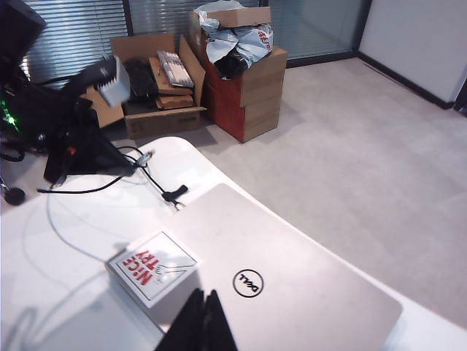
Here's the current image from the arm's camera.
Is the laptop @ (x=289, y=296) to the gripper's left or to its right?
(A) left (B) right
B

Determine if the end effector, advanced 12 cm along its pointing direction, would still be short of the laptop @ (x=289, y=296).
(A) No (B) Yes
B

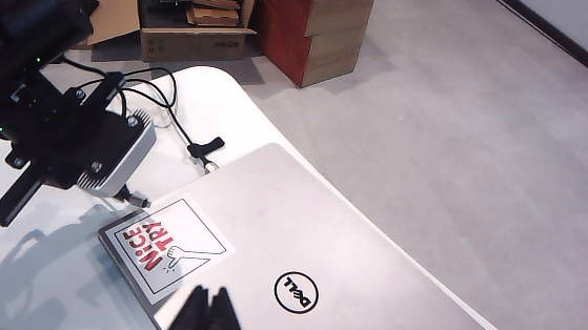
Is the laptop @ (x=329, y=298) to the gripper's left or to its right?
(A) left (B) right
B

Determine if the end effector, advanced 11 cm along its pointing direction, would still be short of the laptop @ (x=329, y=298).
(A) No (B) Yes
B

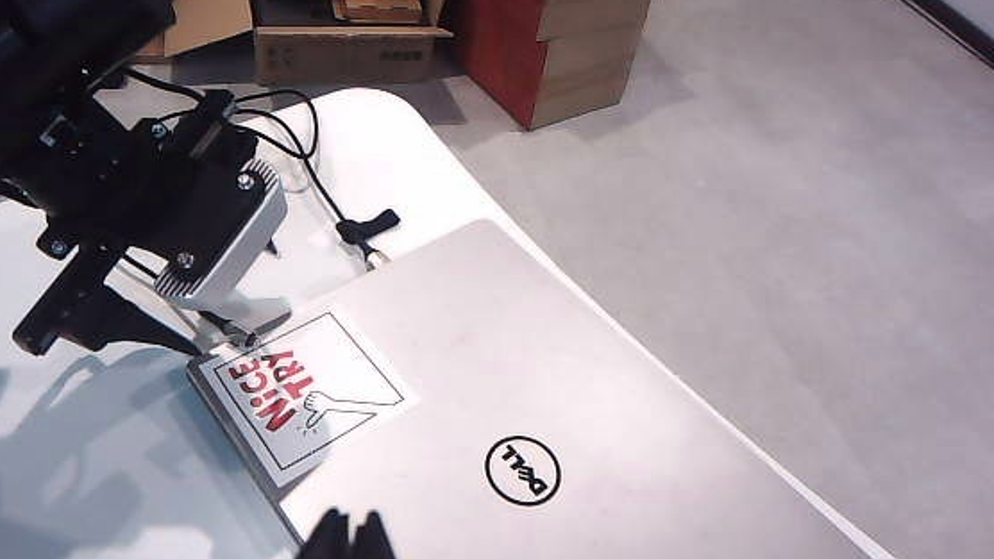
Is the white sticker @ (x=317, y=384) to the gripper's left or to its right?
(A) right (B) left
B

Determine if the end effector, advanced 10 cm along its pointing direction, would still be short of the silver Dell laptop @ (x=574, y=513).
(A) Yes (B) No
A

